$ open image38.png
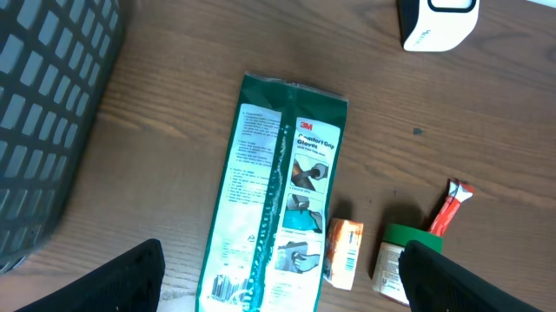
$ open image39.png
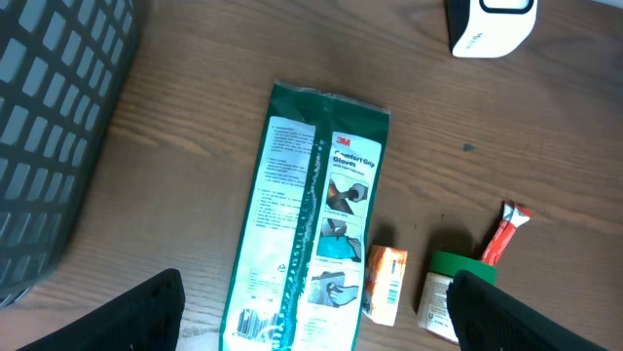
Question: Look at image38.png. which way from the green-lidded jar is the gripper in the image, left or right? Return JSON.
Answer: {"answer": "left"}

